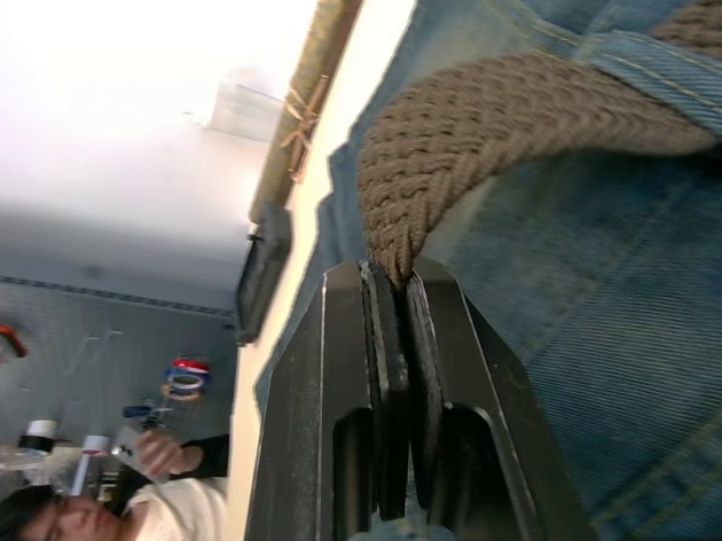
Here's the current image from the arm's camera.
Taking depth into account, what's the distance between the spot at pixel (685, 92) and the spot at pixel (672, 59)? Approximately 0.9 centimetres.
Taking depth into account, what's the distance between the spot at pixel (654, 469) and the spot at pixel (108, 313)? Approximately 98.2 centimetres.
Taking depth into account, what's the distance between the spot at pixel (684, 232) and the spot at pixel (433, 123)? Approximately 7.4 centimetres.
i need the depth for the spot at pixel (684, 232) Approximately 11.1 centimetres.
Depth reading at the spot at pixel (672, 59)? Approximately 9.9 centimetres.
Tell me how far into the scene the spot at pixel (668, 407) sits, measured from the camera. Approximately 10.8 centimetres.
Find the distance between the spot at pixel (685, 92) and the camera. Approximately 9.7 centimetres.
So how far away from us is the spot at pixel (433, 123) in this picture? Approximately 8.7 centimetres.
